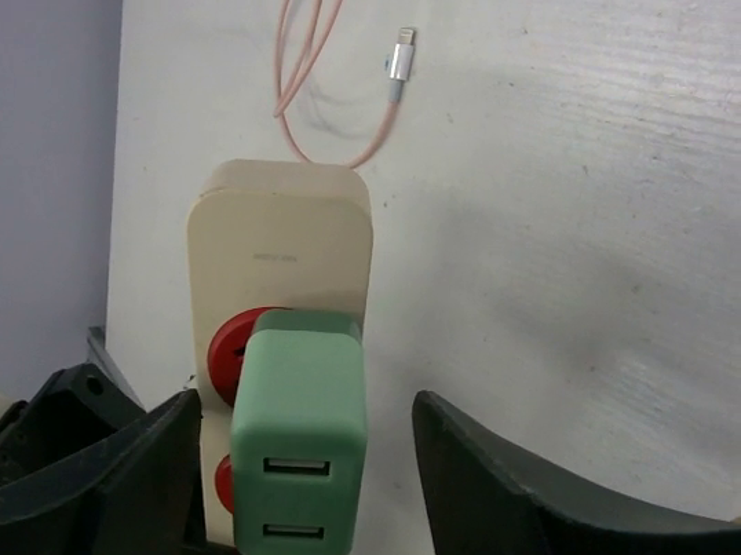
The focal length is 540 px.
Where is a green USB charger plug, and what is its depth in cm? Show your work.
Position in the image: (298, 440)
Edge pixels: (231, 432), (365, 440)
Size in pixels = √((365 - 231)² + (440 - 432)²) = 134 px
True size ≈ 2.6 cm
Distance from the camera = focal length × true size / size in pixels = 540 × 2.6 / 134 = 10.5 cm
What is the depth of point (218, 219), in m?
0.127
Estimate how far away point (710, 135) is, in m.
0.154
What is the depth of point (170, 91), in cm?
42.8
